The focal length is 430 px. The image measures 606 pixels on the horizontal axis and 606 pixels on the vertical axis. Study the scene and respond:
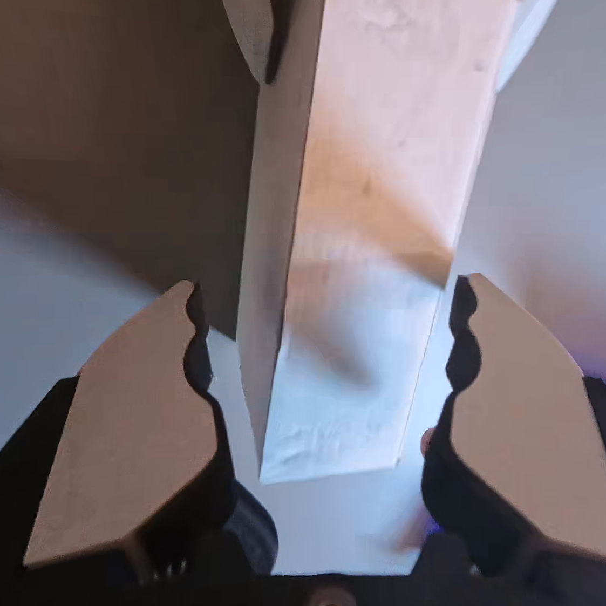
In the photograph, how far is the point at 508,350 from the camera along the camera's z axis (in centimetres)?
9.3

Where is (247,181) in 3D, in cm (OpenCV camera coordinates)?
(-2.6, -5.9, 21.3)

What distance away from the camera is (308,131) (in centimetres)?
10.9

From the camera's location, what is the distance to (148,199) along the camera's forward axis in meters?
0.20

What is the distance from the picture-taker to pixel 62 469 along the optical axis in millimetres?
73

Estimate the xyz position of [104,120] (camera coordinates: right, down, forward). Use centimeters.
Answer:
(-8.2, -7.7, 18.8)

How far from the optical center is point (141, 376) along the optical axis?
9.1cm

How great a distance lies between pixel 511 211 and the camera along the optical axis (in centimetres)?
26.4

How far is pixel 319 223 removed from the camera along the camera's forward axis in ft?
0.38

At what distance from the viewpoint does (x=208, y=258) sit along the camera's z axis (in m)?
0.22

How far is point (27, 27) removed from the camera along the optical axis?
17.2cm

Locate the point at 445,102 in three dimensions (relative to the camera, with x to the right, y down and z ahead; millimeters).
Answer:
(38, -53, 112)
